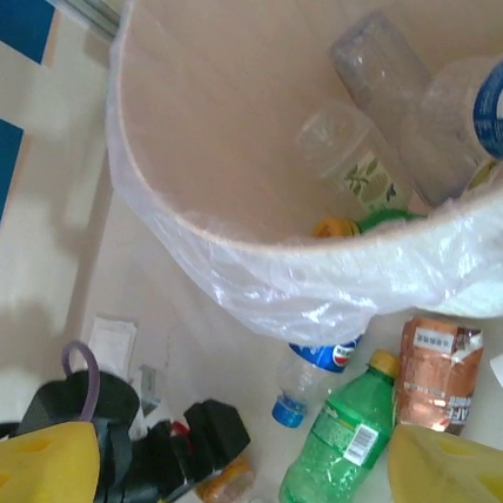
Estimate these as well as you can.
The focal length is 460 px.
Splitting the image down the middle and listing items per half, on which half's list, left or right, does the bottle at <350, 434> appear?
Right.
If the bottle at <350, 434> is the target, is a rightward correction in the camera view the wrong move?
No.
